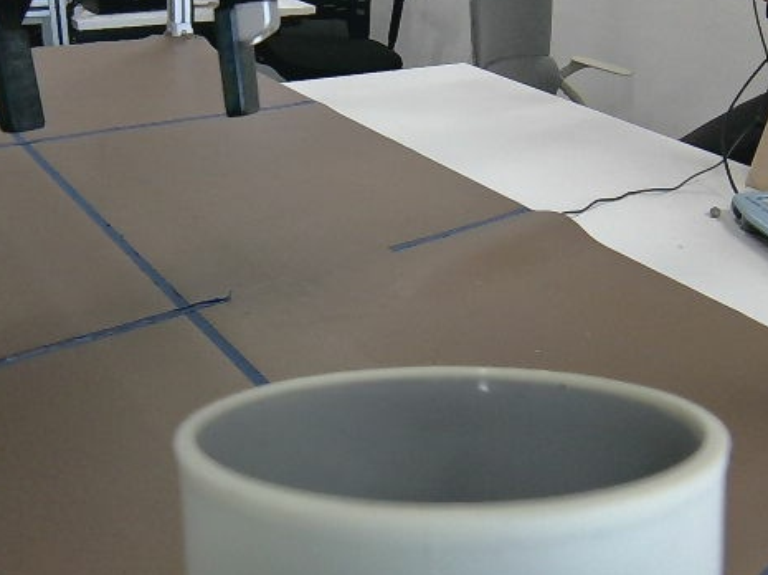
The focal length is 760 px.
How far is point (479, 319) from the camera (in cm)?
61.9
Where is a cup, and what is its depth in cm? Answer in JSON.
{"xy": [436, 532], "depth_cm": 9.1}
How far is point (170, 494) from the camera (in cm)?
43.0
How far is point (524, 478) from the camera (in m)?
0.148
